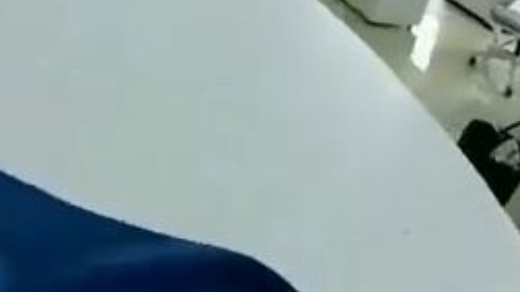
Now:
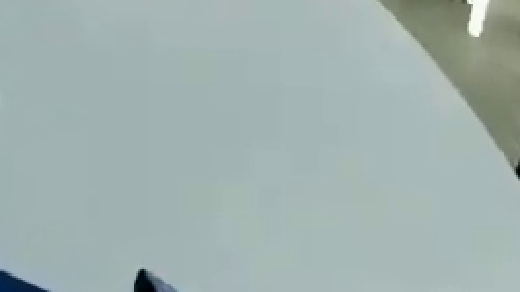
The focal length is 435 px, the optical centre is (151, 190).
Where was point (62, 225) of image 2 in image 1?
out of view
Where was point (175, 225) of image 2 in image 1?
[73, 90]
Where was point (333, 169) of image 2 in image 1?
[217, 60]
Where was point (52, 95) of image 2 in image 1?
out of view
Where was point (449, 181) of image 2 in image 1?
[326, 72]
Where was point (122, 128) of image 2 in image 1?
[43, 41]
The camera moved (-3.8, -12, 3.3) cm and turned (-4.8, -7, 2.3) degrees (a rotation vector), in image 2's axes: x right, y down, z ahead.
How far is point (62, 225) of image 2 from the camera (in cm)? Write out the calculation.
Same point in image 1: out of view, so can't triangulate
Depth by eye ≈ 29.3 cm
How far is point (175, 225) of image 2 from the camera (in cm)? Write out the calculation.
Same point in image 1: (73, 90)
Lens distortion: small
Without the rotation = (73, 90) rotated by (4.8, 7, -2.3) degrees = (121, 55)
Parallax in y = 55 − 225 = -170 px
Pixels from centre = 55 − 190 = -135 px
Depth = (focal length × move down − pixels from centre × move ahead) ÷ parallax = (435 × (-12) − (-135) × 3.3) ÷ (-170) = (-5220 − (-445.5)) ÷ (-170) = -4774.5 ÷ (-170) = 28.1 cm
